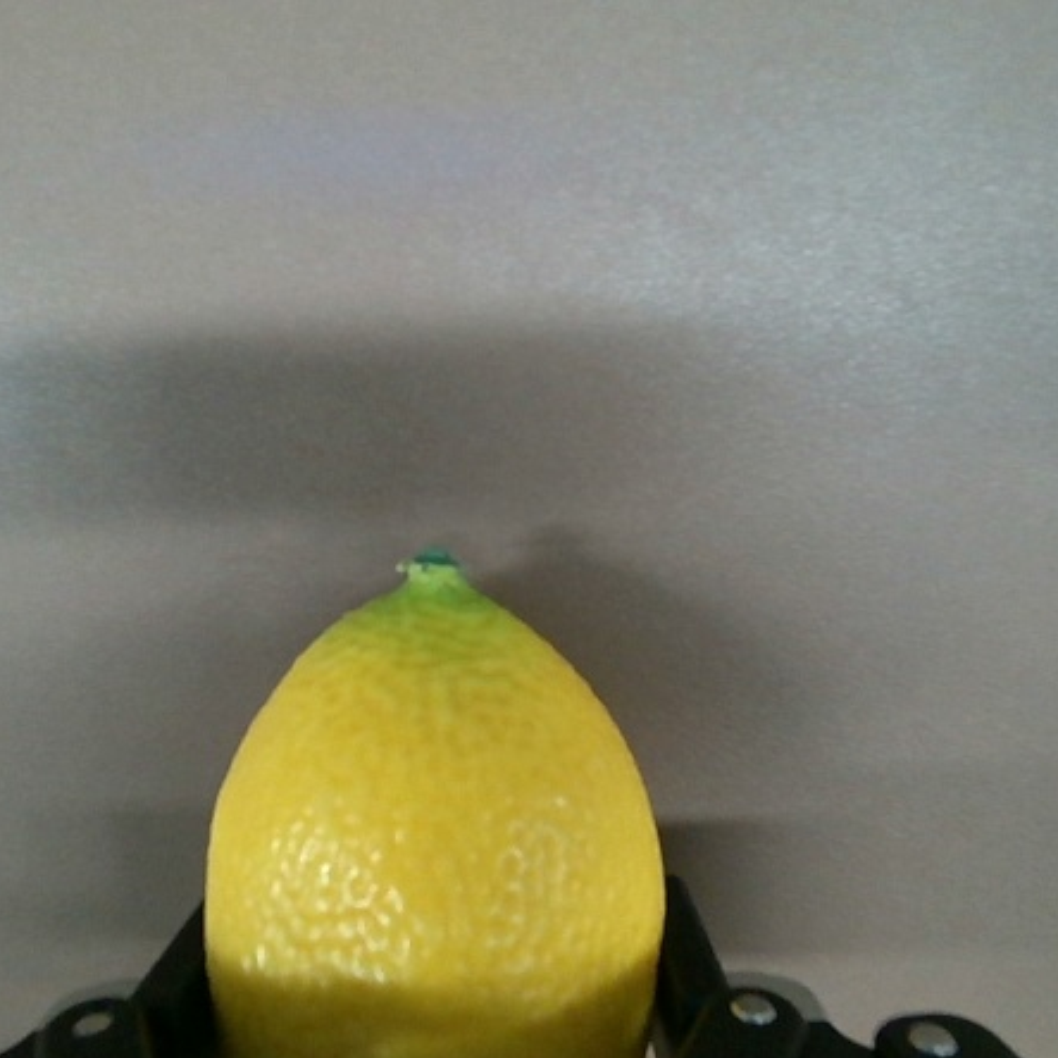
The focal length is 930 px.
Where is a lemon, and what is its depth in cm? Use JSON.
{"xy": [434, 894], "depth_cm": 10.4}
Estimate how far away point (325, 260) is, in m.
0.14
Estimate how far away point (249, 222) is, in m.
0.14
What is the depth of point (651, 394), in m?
0.14
